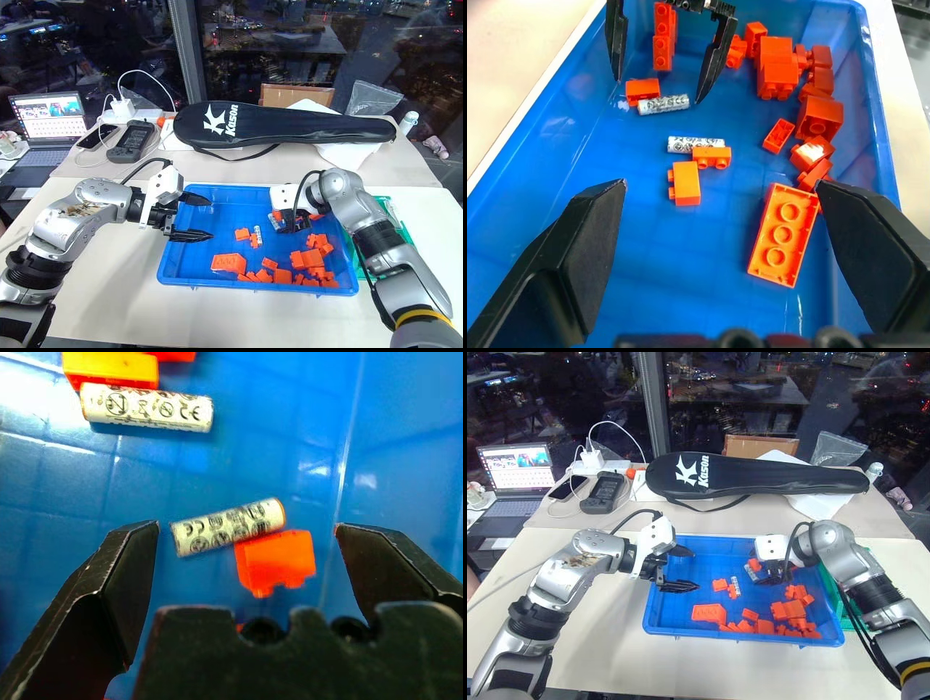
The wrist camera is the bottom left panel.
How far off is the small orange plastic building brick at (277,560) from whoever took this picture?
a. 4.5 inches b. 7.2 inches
a.
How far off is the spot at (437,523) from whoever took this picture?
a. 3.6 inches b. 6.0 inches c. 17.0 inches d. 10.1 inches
a.
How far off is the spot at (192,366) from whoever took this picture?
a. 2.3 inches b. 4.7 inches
b.
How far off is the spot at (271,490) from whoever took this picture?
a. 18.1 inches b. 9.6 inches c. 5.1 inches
c.
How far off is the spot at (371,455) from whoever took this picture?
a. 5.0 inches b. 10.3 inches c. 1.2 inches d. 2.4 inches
a.
